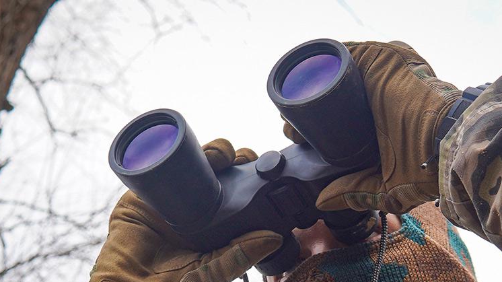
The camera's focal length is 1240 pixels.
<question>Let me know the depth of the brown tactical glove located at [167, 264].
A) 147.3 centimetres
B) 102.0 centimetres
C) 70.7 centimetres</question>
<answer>B</answer>
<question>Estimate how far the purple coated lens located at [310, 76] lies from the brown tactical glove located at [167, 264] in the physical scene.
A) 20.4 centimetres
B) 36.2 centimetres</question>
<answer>A</answer>
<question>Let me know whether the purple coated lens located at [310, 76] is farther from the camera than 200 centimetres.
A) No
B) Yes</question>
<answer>A</answer>
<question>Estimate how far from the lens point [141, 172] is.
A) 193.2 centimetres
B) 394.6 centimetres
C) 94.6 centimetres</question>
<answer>C</answer>
